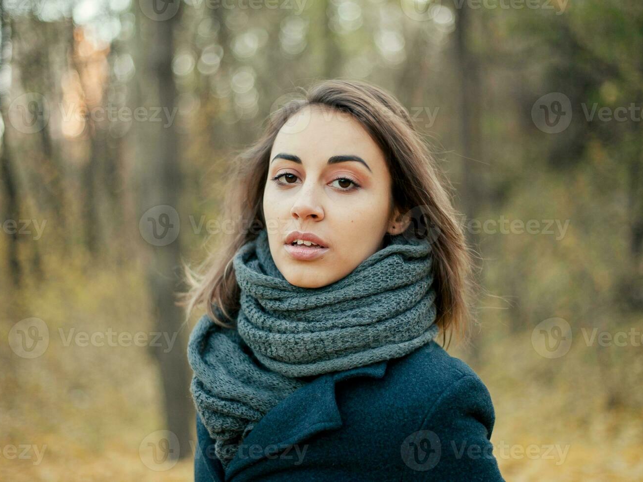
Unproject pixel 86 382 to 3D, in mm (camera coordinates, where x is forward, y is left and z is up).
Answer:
(8557, 3589, -2164)

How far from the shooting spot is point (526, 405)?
26.1 feet

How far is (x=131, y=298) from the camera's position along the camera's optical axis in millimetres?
9148

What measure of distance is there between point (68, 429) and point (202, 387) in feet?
21.3

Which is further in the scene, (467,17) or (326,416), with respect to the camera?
(467,17)

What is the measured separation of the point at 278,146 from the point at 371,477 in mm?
1087

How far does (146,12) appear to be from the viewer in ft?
17.4

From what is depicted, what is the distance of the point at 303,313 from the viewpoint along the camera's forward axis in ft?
5.65

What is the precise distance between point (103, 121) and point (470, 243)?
4508 millimetres

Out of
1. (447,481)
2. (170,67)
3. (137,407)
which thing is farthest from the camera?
(137,407)

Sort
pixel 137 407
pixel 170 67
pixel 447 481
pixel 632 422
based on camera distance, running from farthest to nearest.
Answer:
pixel 137 407
pixel 632 422
pixel 170 67
pixel 447 481

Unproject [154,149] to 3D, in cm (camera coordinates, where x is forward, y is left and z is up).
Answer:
(556, 166, 91)

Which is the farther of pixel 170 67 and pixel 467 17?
pixel 467 17

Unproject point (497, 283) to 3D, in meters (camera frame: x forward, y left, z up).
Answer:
(9.64, -3.04, -0.74)

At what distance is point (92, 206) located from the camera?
6.87 m

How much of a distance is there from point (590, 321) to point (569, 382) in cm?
92

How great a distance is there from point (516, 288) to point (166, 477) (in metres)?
6.69

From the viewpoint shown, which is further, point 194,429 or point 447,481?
point 194,429

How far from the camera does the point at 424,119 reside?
818 cm

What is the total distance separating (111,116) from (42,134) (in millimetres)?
734

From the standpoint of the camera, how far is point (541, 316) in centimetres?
917

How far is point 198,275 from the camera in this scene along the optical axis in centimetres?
255

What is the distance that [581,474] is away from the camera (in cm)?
492
